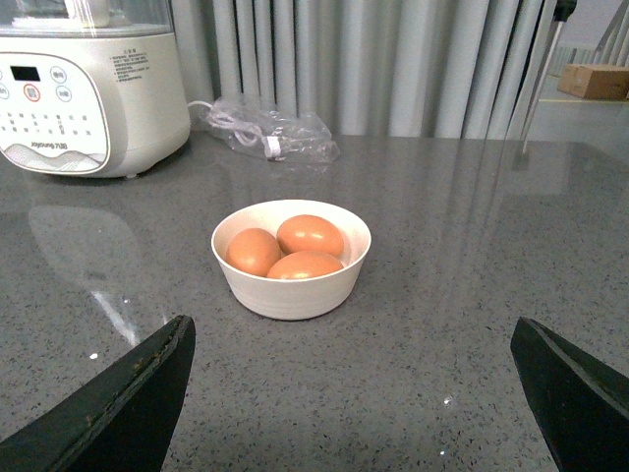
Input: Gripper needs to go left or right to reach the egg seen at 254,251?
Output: left
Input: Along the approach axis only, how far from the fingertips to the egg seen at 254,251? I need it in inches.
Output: roughly 7 inches
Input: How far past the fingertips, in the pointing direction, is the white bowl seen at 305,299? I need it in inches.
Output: roughly 5 inches
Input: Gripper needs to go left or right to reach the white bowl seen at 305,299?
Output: left
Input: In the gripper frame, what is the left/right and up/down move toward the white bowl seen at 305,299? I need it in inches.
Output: left: 1 inch and down: 4 inches
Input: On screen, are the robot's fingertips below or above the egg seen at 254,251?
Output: below
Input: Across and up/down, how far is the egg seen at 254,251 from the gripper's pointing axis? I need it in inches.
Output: left: 2 inches, then down: 3 inches
